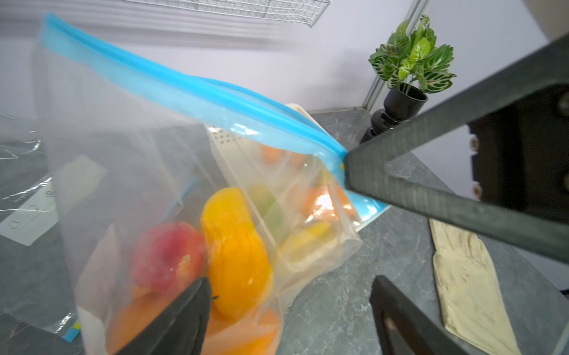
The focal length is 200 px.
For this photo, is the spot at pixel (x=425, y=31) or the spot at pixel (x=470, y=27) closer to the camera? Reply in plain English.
Weighing the spot at pixel (x=425, y=31) against the spot at pixel (x=470, y=27) for camera distance, the nearer is the spot at pixel (x=425, y=31).
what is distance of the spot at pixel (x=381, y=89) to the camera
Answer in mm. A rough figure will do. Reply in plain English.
Looking through the camera, the spot at pixel (x=381, y=89) is about 764 mm away.
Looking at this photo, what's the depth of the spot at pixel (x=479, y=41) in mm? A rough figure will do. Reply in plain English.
Looking through the camera, the spot at pixel (x=479, y=41) is about 528 mm away.
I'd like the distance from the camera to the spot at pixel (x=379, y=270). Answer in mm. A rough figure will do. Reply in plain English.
From the lens, the spot at pixel (x=379, y=270) is about 377 mm away.
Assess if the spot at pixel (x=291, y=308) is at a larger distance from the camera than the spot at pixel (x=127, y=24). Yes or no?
No.
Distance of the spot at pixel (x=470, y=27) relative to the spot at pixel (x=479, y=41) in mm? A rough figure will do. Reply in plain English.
The spot at pixel (x=470, y=27) lies at a distance from the spot at pixel (x=479, y=41) of about 46 mm.
